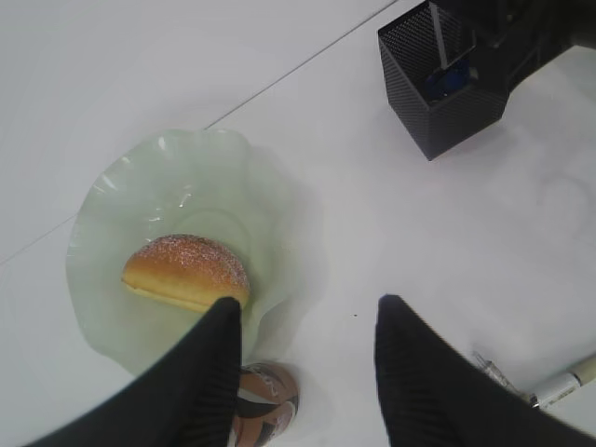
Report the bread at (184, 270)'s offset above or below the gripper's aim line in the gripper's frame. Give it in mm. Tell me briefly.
Move the gripper 108 millimeters down.
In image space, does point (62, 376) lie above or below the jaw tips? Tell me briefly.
Point (62, 376) appears below the jaw tips in the picture.
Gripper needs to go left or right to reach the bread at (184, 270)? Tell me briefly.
Measured against the claw, the bread at (184, 270) lies left.
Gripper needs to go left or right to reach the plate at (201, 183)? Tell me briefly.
Measured against the claw, the plate at (201, 183) lies left.
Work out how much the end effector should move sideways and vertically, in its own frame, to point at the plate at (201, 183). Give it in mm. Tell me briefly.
Shift 98 millimeters left and 64 millimeters down.
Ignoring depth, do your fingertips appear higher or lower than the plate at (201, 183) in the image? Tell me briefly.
In the image, the fingertips appear lower than the plate at (201, 183).
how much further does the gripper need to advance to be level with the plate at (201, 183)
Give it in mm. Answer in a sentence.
The fingertips would come level with the plate at (201, 183) after a forward move of 320 millimeters.
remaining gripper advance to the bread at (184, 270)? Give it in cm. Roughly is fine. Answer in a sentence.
The gripper's remaining advance to be level with the bread at (184, 270) is 23 centimeters.
